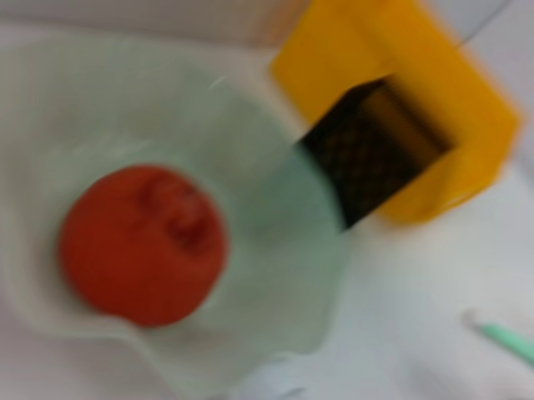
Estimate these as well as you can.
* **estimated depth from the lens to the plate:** 349 millimetres
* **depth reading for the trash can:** 519 millimetres
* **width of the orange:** 82 millimetres
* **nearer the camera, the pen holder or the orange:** The orange
